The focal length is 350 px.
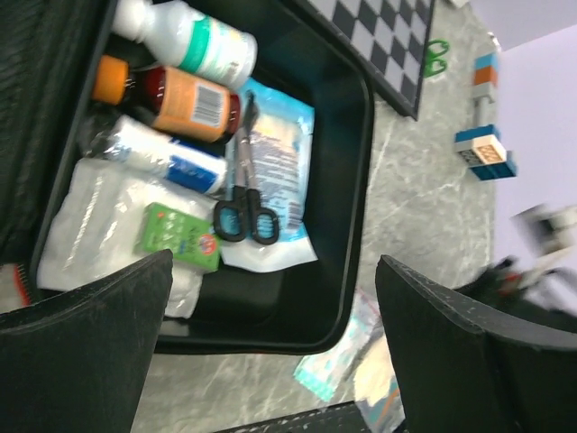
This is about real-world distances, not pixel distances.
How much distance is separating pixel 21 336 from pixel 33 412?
0.71 inches

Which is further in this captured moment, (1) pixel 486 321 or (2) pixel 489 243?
(2) pixel 489 243

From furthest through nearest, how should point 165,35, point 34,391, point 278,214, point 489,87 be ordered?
point 489,87
point 278,214
point 165,35
point 34,391

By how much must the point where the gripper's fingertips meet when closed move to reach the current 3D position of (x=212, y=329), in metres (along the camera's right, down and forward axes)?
(-0.046, 0.060, 0.097)

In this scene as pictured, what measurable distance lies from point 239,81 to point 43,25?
151 millimetres

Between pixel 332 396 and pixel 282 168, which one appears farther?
pixel 332 396

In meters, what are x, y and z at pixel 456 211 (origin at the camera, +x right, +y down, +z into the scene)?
(0.299, -0.013, 0.620)

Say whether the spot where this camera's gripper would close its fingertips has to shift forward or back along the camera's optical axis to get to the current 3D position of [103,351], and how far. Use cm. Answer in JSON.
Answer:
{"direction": "back", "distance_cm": 5.5}

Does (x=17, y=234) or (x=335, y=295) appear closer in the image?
(x=17, y=234)

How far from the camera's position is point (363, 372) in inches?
16.80

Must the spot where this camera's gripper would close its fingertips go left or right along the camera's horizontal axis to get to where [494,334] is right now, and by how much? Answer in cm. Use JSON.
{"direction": "right", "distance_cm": 4.6}

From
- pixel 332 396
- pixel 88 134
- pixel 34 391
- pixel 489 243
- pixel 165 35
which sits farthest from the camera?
pixel 489 243

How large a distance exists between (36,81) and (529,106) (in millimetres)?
899

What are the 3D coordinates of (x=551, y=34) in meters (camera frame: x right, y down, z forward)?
(0.571, -0.398, 0.757)

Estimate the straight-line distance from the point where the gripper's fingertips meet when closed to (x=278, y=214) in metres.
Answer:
0.169

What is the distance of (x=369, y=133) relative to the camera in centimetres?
31.9

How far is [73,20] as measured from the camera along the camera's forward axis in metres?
0.164

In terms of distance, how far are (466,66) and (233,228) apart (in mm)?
637

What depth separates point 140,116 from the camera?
0.239 m

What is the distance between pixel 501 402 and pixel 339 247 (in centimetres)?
24.5

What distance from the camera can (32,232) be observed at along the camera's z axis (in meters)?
0.156

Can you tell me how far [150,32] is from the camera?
24.0 cm

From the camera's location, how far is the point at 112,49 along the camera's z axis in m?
0.251

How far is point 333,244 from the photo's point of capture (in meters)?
0.313

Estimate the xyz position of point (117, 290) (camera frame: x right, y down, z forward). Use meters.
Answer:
(-0.049, 0.021, 0.101)

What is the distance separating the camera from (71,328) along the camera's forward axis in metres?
0.080

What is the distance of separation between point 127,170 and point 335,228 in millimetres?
175
